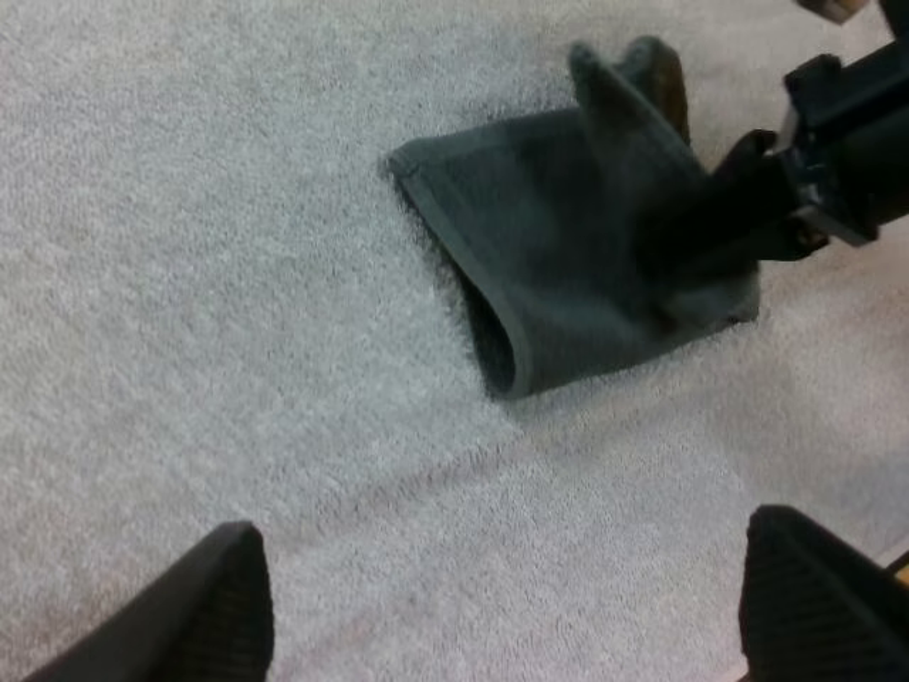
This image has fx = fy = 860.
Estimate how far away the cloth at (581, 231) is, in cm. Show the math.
Actual size: about 13.4 cm
Edge pixels: (535, 115), (634, 365)
Size in the image = sqrt((634 - 535)^2 + (365 - 115)^2) = 269 px
Depth = focal length * actual size / size in the image = 860 * 13.4 / 269 = 42.8 cm
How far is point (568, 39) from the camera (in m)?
0.47
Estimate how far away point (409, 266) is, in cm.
38.5
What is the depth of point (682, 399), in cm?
42.9
